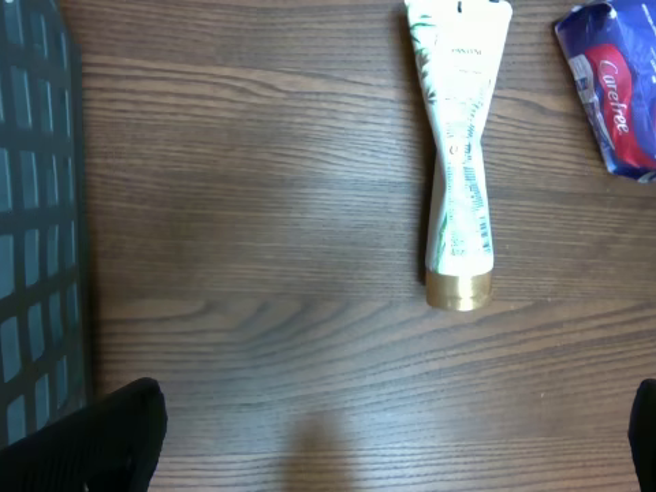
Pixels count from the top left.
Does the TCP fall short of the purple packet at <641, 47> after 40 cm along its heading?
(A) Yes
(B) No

(B) No

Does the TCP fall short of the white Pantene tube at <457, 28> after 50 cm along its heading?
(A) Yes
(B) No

(B) No

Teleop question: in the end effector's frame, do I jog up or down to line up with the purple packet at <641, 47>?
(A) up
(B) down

(A) up

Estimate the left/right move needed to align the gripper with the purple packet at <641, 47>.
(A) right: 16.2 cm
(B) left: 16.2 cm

(A) right: 16.2 cm

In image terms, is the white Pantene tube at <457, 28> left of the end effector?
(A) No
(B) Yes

(A) No

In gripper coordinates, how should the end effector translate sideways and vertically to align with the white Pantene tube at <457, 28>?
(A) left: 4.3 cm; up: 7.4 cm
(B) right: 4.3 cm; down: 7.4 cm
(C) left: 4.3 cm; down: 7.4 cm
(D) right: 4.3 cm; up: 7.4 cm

(D) right: 4.3 cm; up: 7.4 cm

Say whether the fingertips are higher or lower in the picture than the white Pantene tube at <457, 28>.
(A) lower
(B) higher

(A) lower

